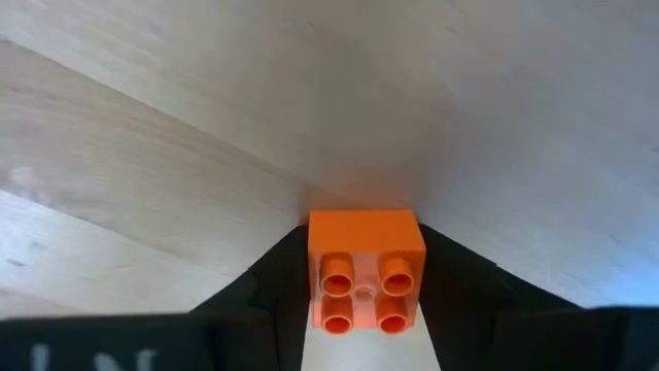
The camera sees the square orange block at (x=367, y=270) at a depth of nine centimetres.
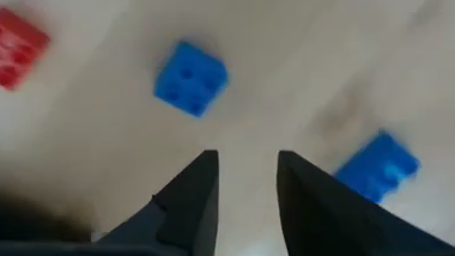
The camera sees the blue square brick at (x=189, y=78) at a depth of twenty-two centimetres.
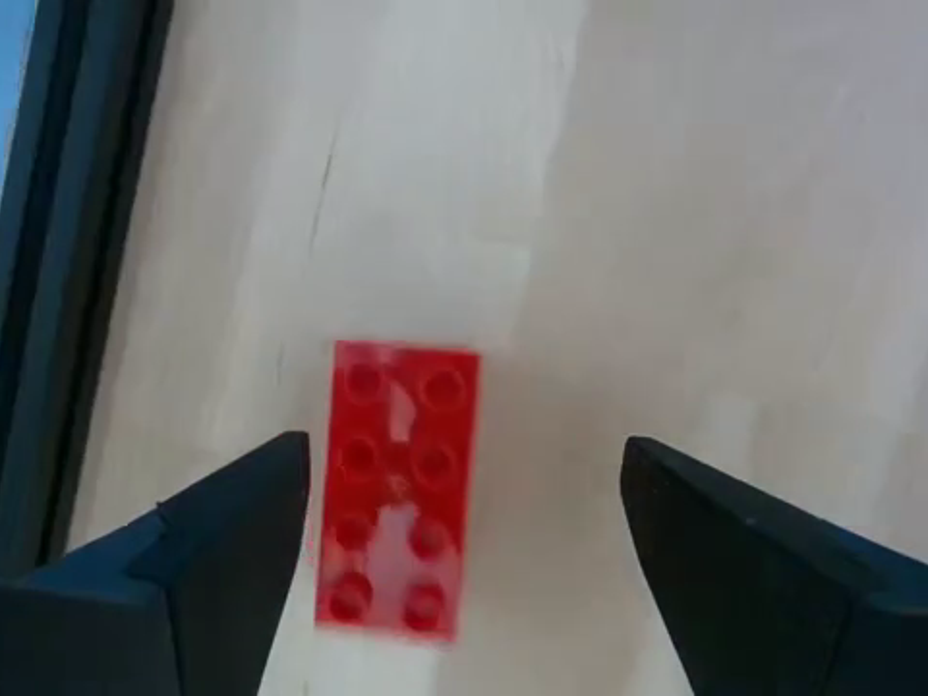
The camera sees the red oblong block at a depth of thirteen centimetres.
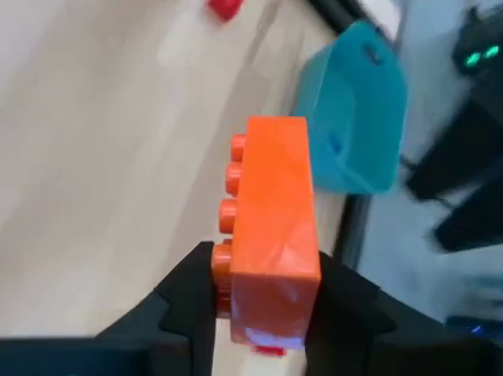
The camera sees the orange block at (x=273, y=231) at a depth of nine centimetres.
